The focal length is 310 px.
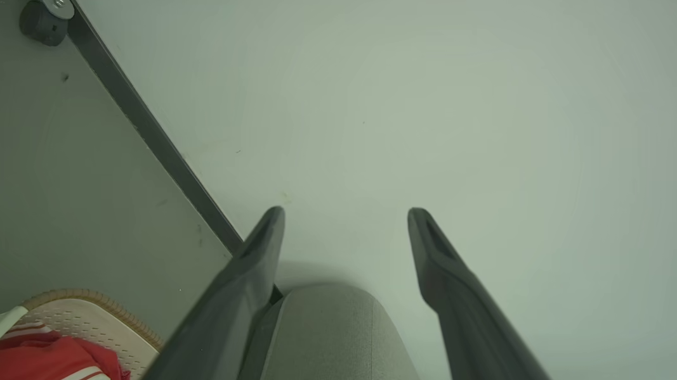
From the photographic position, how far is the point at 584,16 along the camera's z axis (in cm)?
43.1

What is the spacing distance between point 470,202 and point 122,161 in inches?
27.07

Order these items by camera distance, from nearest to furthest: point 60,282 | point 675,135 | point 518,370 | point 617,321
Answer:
point 518,370, point 60,282, point 675,135, point 617,321

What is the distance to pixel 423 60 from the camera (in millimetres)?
498

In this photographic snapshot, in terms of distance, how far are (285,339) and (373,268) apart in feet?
0.870

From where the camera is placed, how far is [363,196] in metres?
0.646

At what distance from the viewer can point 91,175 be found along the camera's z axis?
51.3 cm

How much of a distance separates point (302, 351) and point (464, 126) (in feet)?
1.840

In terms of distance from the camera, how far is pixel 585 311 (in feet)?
2.438

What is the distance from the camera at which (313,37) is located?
497 mm

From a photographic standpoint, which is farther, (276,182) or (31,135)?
(276,182)

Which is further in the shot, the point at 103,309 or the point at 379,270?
the point at 379,270

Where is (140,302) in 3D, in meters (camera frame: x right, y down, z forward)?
(-0.351, 0.201, 0.533)

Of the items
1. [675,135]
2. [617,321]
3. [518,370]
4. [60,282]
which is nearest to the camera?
[518,370]

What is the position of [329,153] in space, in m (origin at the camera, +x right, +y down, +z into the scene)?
(-0.013, -0.072, 0.602)

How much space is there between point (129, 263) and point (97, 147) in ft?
0.698

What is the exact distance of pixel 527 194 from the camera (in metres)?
0.597

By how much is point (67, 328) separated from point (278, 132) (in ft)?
1.388

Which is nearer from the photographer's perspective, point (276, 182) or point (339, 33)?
point (339, 33)

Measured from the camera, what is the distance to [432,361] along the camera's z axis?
94.7 centimetres

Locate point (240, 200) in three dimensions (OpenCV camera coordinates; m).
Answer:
(-0.214, 0.023, 0.687)

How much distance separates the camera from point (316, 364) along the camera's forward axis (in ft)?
1.966

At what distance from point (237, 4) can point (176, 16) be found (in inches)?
4.17
